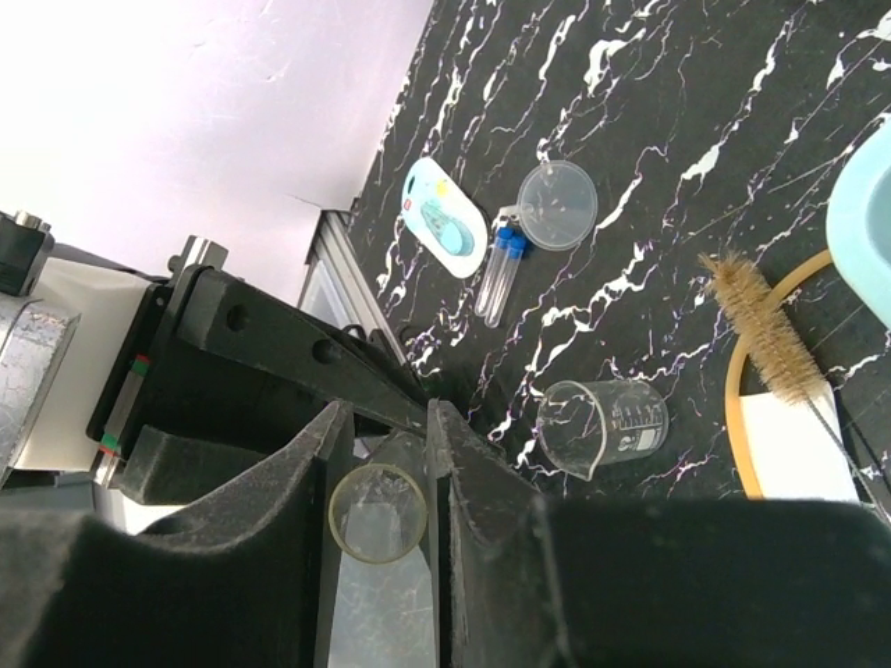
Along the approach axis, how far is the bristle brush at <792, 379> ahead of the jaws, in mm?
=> The remaining forward travel before the fingers are even with the bristle brush at <792, 379> is 99 mm.
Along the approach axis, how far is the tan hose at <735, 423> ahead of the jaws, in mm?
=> The remaining forward travel before the fingers are even with the tan hose at <735, 423> is 103 mm.
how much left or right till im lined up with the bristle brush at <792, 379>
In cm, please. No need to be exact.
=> Centering the tool tip on the bristle brush at <792, 379> calls for a sideways translation of 20 cm to the right.
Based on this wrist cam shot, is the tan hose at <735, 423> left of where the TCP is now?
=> no
